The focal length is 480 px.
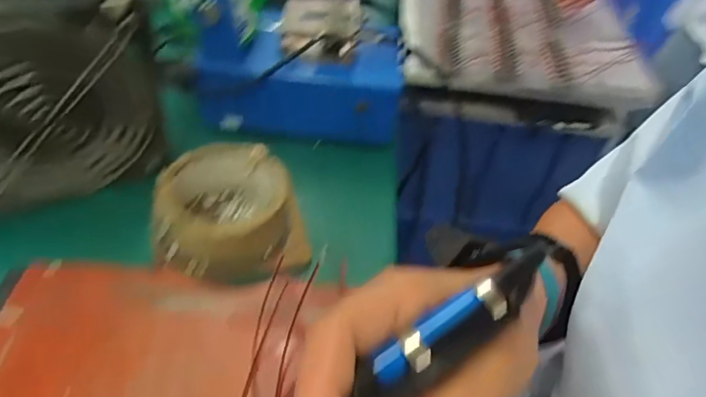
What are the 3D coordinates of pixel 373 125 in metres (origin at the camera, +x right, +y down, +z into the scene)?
(0.020, -0.068, 0.447)

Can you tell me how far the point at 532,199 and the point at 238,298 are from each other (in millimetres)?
876

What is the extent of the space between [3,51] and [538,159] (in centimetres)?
92.1

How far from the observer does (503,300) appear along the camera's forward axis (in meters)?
0.187

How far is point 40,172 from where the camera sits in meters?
0.338

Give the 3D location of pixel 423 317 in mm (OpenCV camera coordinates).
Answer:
(27, 46, 184)

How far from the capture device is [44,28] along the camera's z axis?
0.907 ft

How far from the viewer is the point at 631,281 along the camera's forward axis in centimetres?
22.1

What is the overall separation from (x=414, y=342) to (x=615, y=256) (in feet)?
0.414

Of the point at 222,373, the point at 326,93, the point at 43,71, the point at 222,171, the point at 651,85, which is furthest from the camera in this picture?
the point at 651,85

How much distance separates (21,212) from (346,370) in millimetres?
309

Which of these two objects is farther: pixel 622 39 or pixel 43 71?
pixel 622 39

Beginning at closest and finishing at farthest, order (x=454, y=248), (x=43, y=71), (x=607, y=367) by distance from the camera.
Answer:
1. (x=607, y=367)
2. (x=43, y=71)
3. (x=454, y=248)

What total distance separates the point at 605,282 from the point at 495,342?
88mm

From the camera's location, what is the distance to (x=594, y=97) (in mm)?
798

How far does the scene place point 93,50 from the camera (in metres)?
0.300

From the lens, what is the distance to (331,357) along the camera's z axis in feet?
0.516

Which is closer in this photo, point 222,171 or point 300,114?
point 222,171

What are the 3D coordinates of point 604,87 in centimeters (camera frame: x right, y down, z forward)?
(42.3, -18.8, 80.2)

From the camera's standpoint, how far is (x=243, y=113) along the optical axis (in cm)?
43.3

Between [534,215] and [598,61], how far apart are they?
0.348 m

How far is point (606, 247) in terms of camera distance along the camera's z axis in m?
0.248

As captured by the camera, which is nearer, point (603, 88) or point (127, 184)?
point (127, 184)
